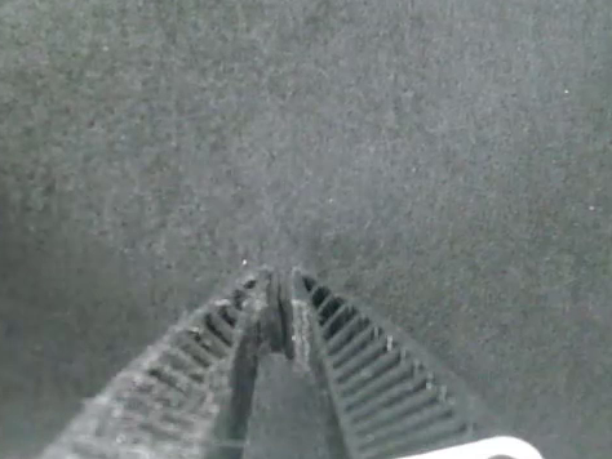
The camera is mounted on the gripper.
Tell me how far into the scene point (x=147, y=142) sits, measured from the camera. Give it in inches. approx. 5.5 inches
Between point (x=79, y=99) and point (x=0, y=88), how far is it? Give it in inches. approx. 0.7 inches
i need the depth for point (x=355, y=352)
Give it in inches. approx. 4.1 inches
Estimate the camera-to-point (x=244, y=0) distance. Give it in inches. approx. 5.4 inches
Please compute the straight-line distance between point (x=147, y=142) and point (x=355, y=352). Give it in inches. approx. 2.8 inches
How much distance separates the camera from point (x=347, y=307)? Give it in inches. approx. 4.5 inches
